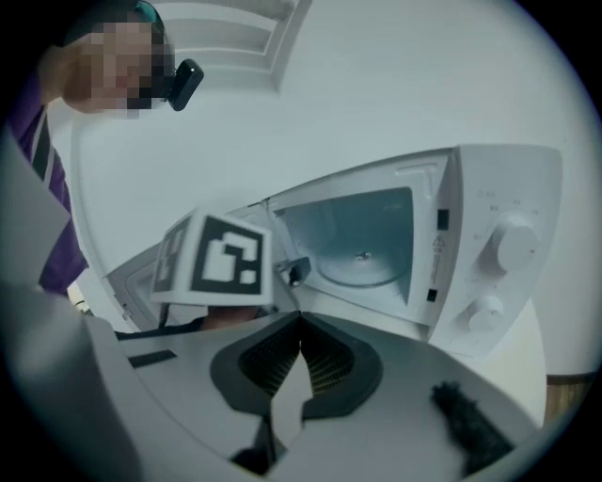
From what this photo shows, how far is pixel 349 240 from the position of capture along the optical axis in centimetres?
46.3

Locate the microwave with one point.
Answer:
(499,245)

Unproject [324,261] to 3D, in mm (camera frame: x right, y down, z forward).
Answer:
(64, 56, 398)

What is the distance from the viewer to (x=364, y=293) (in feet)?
0.833

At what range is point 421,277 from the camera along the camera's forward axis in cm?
14.7

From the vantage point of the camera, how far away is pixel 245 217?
289mm

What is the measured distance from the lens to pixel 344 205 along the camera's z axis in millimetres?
468

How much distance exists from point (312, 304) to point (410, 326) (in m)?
0.206

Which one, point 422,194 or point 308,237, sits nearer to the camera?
point 422,194

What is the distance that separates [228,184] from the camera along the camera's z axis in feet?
1.577

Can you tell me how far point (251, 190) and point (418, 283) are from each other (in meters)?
0.586

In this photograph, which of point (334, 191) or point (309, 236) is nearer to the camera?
point (334, 191)

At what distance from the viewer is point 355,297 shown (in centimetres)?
26.2

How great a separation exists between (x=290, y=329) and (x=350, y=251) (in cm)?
35.2

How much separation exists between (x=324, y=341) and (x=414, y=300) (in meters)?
0.176

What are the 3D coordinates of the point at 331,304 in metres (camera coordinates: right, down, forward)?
(0.065, 0.140, 0.298)

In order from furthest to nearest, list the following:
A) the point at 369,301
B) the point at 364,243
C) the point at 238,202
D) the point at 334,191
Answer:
the point at 238,202, the point at 364,243, the point at 369,301, the point at 334,191

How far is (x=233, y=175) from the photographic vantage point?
0.490 m
